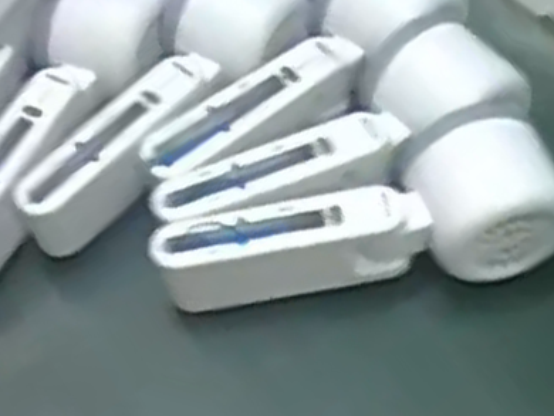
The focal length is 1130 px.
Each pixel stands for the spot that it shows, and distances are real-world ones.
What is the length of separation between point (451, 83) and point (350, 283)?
4.01 inches

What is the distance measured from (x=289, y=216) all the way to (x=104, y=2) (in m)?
0.15

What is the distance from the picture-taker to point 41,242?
0.48 metres

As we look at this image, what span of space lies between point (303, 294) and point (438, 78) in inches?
4.45

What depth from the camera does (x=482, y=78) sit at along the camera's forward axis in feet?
1.65

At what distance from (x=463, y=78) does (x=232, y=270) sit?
13.7 centimetres

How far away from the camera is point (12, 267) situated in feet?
1.59

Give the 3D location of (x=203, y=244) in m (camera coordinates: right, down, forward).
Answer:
(-0.030, 0.015, 0.457)

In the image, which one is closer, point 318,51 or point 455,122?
point 455,122

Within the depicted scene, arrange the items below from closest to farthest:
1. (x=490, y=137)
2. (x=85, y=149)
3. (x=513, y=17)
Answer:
(x=490, y=137) < (x=85, y=149) < (x=513, y=17)

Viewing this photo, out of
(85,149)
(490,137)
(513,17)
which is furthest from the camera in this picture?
(513,17)

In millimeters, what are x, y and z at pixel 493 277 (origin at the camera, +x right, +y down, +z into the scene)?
(89, 29, 469)

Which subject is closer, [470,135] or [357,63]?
[470,135]

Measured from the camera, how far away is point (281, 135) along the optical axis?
1.623 feet

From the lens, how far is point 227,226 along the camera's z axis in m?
0.46

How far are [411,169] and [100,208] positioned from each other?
0.438ft

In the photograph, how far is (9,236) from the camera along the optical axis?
0.47 metres

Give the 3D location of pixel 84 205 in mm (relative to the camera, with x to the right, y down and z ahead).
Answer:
(-82, -1, 477)

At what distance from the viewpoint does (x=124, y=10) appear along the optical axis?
0.52 meters

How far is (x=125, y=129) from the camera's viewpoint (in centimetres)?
48.8

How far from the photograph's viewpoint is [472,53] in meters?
0.50

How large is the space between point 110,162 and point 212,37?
82 millimetres
